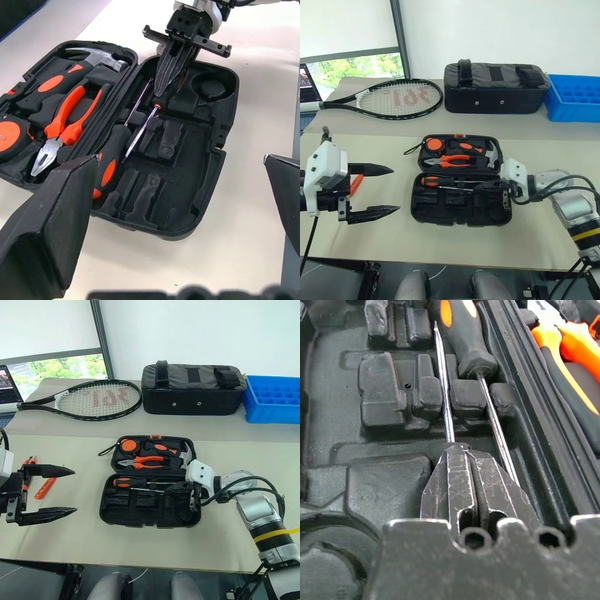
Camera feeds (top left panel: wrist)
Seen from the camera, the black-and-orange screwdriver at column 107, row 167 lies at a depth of 10 in.
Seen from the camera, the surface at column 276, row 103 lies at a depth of 13 in.
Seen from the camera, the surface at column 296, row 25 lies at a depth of 17 in.
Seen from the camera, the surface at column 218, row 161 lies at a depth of 10 in.
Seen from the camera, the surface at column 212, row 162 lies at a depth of 10 in.
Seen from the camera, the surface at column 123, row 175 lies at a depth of 10 in.
